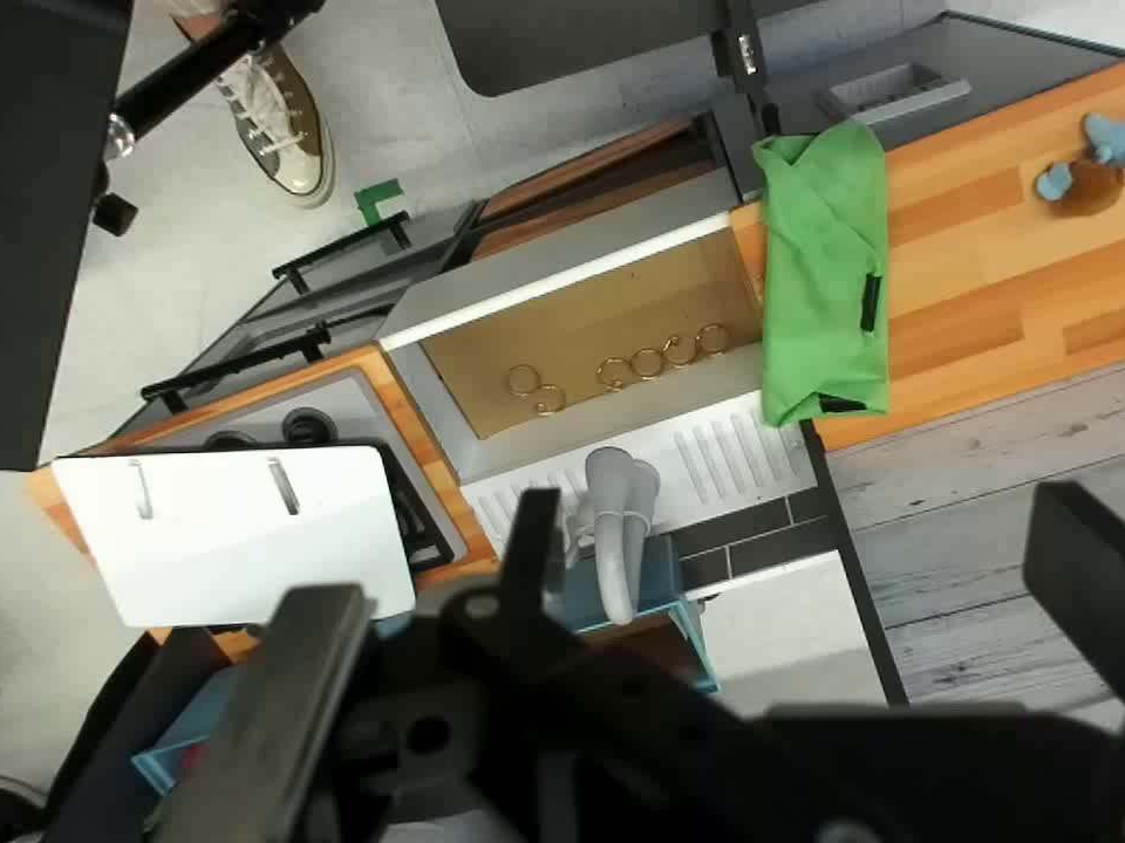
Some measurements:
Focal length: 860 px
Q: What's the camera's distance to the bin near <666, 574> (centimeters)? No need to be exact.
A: 70 centimeters
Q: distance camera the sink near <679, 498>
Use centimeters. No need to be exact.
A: 85 centimeters
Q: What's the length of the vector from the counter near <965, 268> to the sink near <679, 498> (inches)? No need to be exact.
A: 13 inches
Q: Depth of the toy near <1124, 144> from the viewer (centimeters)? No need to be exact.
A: 62 centimeters
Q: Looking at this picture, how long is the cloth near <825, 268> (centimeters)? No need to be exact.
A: 23 centimeters
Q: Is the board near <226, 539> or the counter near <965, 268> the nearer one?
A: the counter
